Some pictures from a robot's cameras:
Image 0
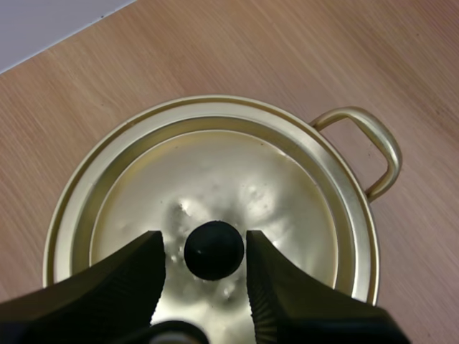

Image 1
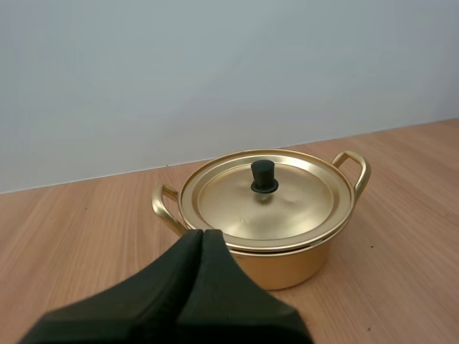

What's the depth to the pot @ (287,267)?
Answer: Approximately 22.8 centimetres.
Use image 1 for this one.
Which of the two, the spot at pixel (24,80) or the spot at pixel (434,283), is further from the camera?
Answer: The spot at pixel (24,80).
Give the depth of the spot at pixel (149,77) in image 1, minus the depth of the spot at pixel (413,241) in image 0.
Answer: 19.7 centimetres.
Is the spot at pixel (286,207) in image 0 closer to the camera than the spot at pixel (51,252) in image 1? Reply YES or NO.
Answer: YES.
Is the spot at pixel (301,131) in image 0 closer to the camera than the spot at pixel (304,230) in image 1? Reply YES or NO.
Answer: YES.
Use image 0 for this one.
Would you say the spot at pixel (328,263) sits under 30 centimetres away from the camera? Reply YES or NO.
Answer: YES.
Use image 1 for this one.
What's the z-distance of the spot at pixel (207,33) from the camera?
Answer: Approximately 40.5 centimetres.
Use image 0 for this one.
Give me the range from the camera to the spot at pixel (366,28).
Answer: Approximately 26.2 centimetres.
